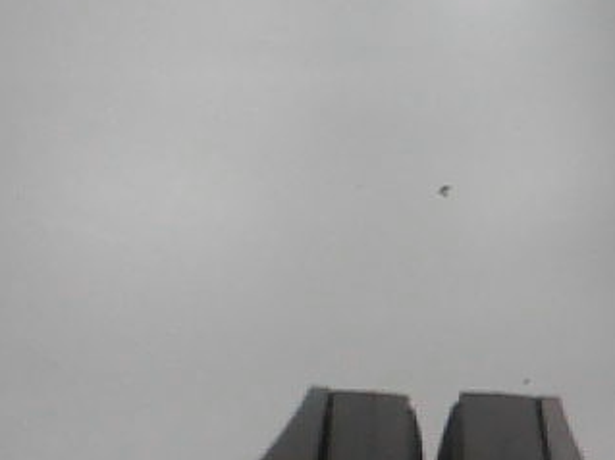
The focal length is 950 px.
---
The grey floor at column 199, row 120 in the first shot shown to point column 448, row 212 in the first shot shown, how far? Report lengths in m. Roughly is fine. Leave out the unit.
0.4
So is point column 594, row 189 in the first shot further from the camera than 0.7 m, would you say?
yes
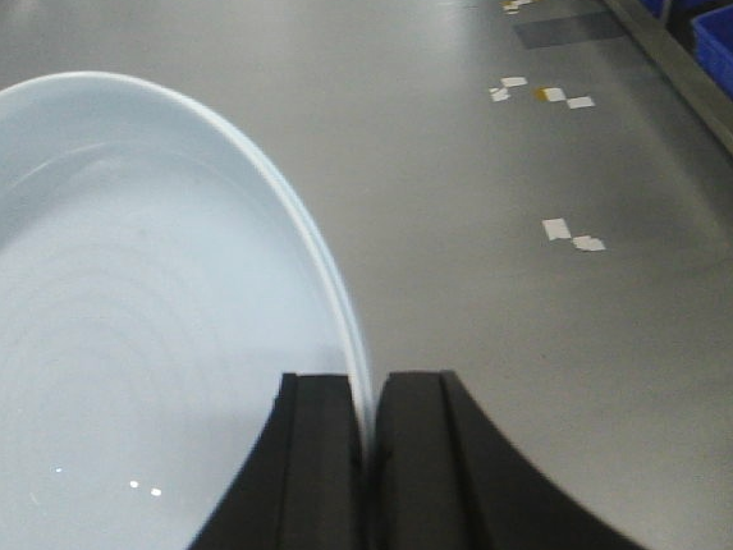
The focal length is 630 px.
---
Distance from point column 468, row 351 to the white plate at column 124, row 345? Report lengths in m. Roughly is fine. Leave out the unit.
1.1
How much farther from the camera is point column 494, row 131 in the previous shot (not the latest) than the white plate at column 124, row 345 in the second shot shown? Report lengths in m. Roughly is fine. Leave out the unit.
1.4
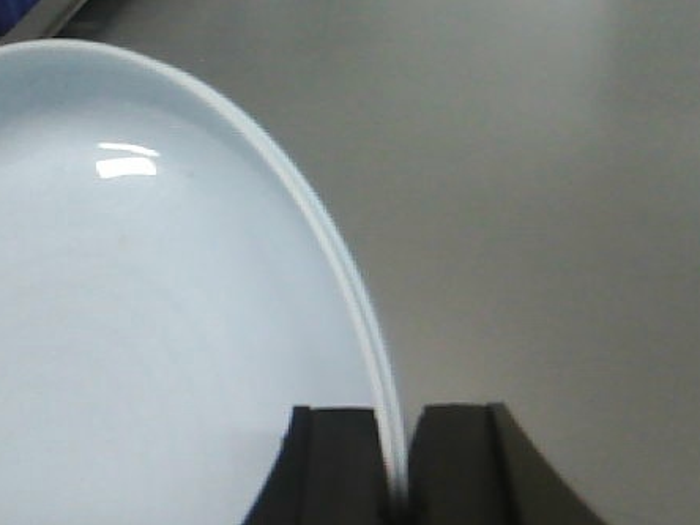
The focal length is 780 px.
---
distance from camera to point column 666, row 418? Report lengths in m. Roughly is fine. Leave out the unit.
1.2
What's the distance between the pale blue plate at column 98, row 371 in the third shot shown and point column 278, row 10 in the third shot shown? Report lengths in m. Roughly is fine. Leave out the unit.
2.3
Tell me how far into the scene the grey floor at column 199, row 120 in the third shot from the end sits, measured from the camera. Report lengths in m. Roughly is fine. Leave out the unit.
1.5
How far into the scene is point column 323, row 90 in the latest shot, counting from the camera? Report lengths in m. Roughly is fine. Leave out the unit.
2.0
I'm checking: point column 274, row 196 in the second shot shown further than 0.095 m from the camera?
yes
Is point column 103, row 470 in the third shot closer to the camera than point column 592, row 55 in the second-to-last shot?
yes
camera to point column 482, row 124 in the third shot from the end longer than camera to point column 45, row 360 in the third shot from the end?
yes
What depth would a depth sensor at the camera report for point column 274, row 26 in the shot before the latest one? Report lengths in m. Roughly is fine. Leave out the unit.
2.3
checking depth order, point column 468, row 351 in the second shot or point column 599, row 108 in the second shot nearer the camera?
point column 468, row 351 in the second shot
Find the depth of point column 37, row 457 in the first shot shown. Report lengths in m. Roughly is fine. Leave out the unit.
1.2
